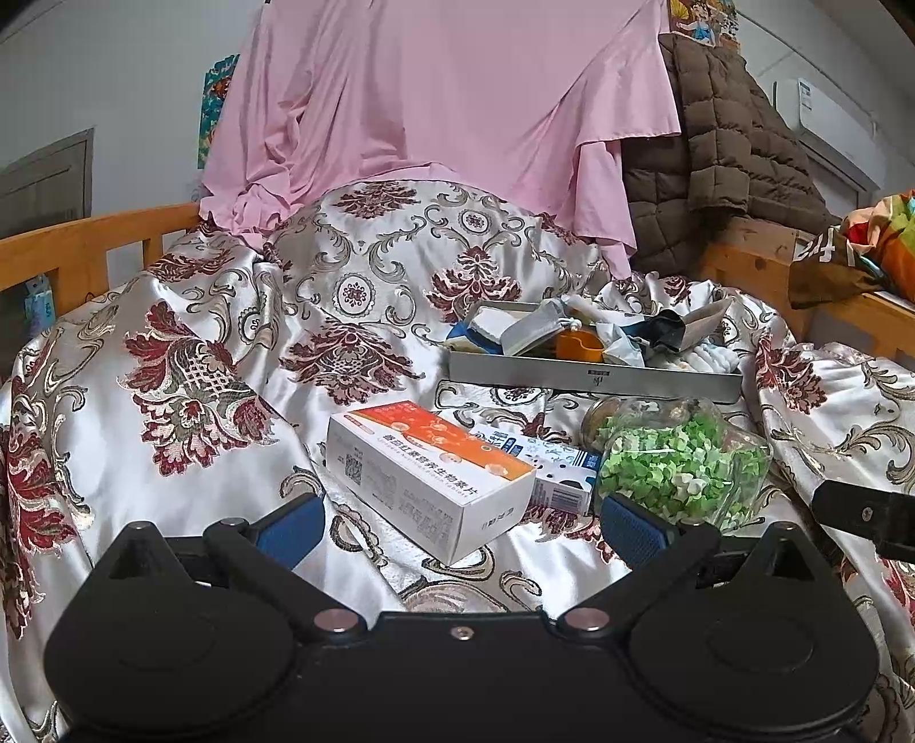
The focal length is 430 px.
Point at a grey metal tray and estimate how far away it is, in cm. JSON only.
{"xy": [595, 378], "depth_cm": 45.8}
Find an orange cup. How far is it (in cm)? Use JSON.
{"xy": [578, 346], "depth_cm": 49.3}
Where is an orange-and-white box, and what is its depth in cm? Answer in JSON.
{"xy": [429, 469], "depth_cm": 25.1}
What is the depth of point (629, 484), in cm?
28.6
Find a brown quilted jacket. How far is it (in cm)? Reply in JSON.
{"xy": [715, 166], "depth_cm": 66.0}
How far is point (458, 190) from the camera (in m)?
0.823
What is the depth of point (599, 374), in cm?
45.4
